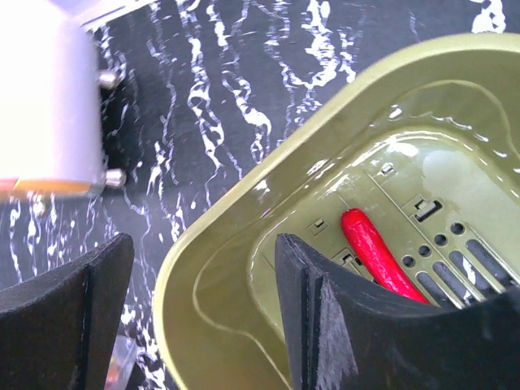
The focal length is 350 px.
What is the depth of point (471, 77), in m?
0.198
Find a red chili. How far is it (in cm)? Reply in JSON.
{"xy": [364, 239], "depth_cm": 29.2}
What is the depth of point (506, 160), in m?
0.265
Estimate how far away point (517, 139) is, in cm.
23.2
